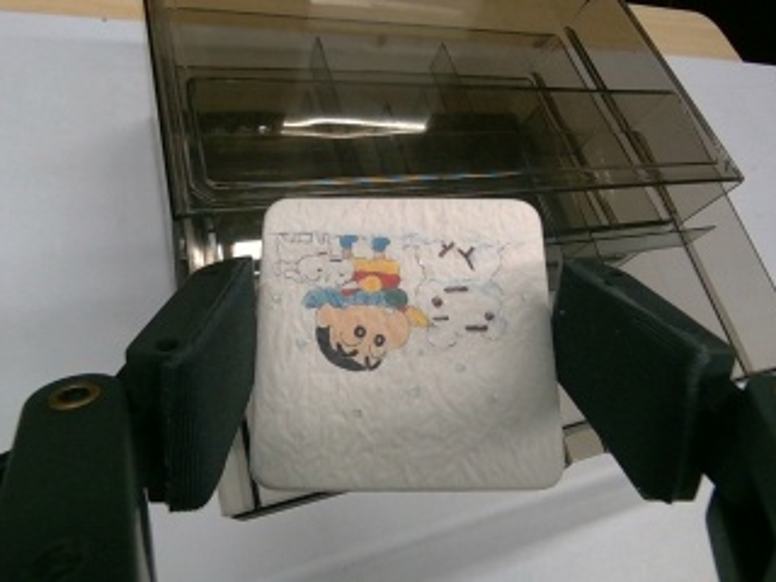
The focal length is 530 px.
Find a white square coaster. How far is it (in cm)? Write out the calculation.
Pixel: (403, 391)
Edge pixels: (258, 344), (549, 344)
Size in pixels = 549 - 258 = 291 px
Real size: about 5.4 cm
Distance = focal length * real size / size in pixels = 530 * 5.4 / 291 = 9.8 cm
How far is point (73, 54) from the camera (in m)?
0.28
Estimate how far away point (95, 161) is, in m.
0.26
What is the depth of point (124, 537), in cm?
4.9
